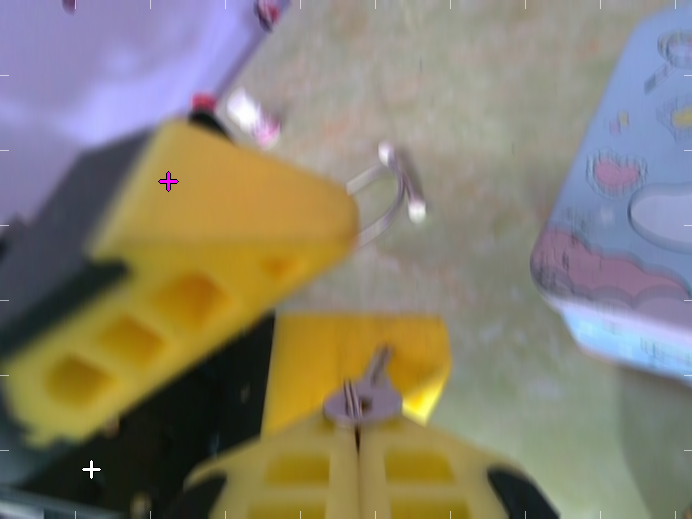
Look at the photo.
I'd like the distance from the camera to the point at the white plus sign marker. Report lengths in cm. roughly 9.3 cm
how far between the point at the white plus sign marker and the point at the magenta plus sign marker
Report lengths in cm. roughly 7.2 cm
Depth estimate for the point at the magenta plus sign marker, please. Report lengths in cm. roughly 6.4 cm
